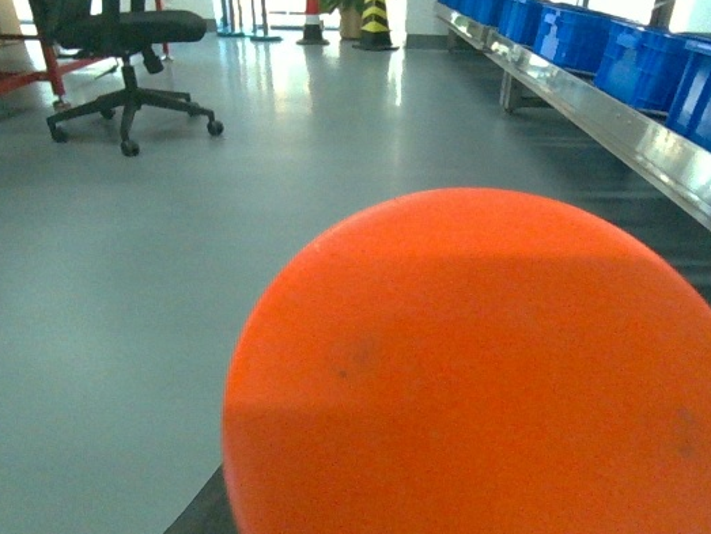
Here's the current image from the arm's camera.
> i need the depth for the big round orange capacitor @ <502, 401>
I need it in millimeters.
67 millimeters.
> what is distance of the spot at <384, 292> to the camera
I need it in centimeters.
7.4 centimeters.
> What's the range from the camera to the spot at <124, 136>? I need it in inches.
79.8 inches.
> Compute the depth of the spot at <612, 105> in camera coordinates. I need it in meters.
1.208 meters.
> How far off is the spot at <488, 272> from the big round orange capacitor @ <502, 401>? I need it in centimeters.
1.8 centimeters.
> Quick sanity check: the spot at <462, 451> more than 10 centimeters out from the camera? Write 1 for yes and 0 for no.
0
